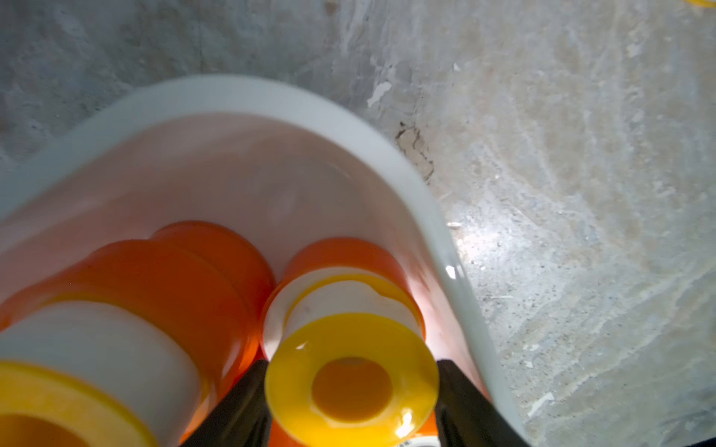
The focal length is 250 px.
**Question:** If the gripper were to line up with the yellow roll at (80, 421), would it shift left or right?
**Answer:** That's left.

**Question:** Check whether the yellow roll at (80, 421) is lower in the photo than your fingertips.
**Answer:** Yes.

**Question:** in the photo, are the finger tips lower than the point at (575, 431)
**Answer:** No.

